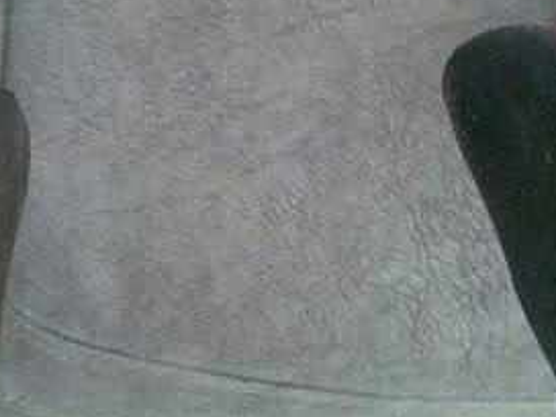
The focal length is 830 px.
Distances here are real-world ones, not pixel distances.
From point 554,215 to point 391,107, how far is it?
208 mm

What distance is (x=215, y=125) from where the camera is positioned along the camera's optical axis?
27.4cm

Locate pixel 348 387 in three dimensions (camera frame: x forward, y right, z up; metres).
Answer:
(0.332, 0.026, -0.067)

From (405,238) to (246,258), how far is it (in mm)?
59

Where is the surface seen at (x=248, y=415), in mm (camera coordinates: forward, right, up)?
(331, -13, -80)

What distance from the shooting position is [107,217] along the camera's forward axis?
27.2cm

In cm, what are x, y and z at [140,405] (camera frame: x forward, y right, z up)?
(31.6, -5.3, -7.4)

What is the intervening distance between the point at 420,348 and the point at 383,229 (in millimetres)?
54

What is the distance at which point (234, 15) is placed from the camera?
270 millimetres

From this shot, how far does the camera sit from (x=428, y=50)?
29.0cm

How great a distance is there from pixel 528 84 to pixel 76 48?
0.20 meters

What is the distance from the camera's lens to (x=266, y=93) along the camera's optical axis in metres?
0.28

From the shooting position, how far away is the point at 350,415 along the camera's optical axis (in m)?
0.34

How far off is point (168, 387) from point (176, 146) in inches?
3.84

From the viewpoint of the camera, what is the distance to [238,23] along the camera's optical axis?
27.1 centimetres

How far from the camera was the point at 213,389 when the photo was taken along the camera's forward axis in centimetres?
31.6

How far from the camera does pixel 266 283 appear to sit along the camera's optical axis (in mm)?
297
